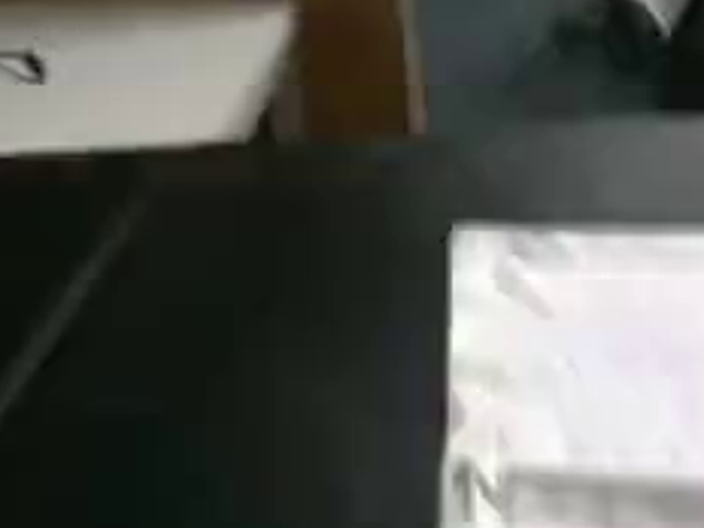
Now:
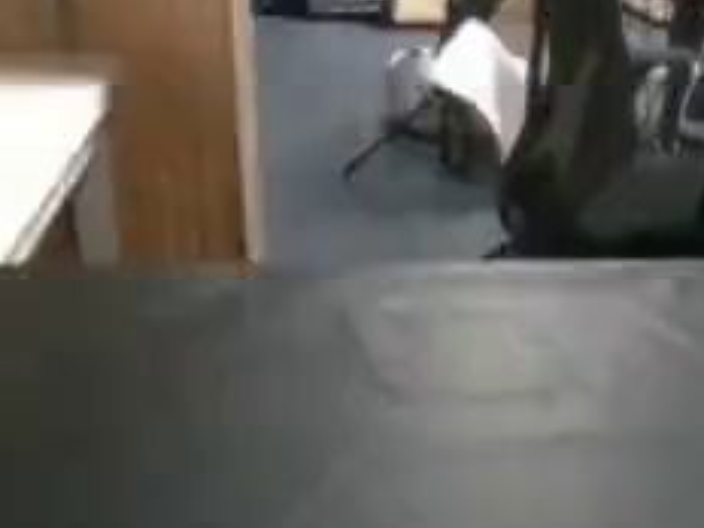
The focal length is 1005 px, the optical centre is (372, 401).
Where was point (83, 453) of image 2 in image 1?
[301, 247]
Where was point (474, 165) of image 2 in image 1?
[642, 66]
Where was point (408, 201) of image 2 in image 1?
[576, 105]
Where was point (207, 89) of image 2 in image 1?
[378, 6]
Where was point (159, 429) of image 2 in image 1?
[347, 233]
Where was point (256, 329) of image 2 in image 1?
[411, 175]
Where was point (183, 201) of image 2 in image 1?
[360, 103]
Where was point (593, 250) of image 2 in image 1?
out of view
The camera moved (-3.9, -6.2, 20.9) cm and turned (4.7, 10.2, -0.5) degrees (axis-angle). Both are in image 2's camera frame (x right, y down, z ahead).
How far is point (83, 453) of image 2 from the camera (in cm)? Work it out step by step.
In image 1: (301, 247)
Lens distortion: small
Without the rotation = (301, 247) rotated by (-4.7, -10.2, 0.5) degrees = (119, 326)
Shift in y = 326 - 453 = -127 px
Pixels from centre = 326 - 401 = -75 px
Depth = (focal length × move down - pixels from centre × move ahead) / shift = (1005 × (-6.2) - (-75) × 20.9) / (-127) = (-6231 - (-1567.5)) / (-127) = -4663.5 / (-127) = 36.7 cm
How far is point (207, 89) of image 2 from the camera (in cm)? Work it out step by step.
In image 1: (378, 6)
Lens distortion: small
Without the rotation = (378, 6) rotated by (-4.7, -10.2, 0.5) degrees = (203, 93)
Shift in x = 203 - 207 = -4 px, too small to triangulate
Estimated depth ≈ 95.6 cm
